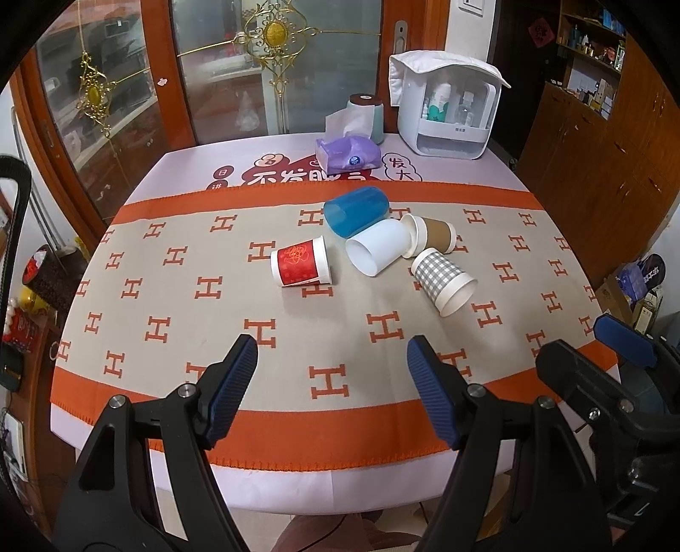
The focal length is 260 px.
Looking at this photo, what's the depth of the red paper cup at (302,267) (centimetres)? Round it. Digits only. 36
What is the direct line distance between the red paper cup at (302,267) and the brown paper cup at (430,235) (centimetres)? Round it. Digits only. 21
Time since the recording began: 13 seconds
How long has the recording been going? The recording has been going for 13 seconds.
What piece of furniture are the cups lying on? Table
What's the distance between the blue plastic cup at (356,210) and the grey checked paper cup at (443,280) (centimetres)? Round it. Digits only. 19
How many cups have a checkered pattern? One
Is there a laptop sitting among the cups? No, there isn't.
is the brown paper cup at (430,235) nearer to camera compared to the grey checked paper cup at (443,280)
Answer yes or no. No.
